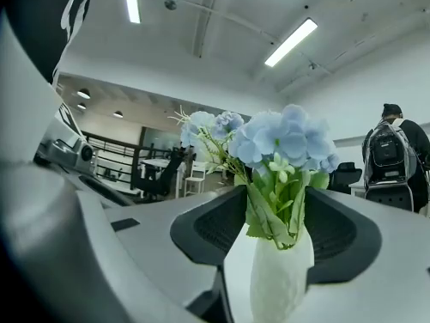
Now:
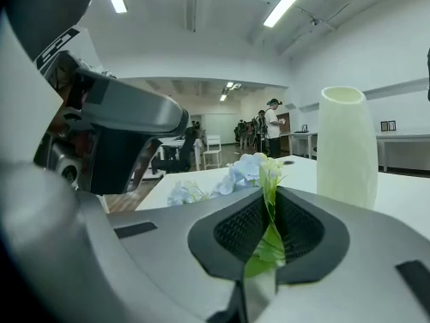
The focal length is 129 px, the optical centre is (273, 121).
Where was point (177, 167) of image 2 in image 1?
[155, 190]
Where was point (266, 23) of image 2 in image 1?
[267, 62]
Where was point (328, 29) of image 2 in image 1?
[325, 73]
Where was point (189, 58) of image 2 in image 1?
[189, 83]
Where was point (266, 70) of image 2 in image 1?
[262, 105]
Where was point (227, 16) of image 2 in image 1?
[233, 50]
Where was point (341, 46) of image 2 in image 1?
[335, 91]
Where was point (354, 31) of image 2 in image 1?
[349, 77]
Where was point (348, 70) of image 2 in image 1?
[340, 114]
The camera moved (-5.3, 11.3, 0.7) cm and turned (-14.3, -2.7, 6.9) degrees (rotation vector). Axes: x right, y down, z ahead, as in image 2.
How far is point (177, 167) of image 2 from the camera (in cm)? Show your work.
Same point in image 1: (155, 190)
Lens distortion: too large to triangulate
Depth ≈ 170.6 cm
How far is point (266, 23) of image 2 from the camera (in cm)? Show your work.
Same point in image 1: (267, 62)
Lens distortion: too large to triangulate
Depth ≈ 198.2 cm
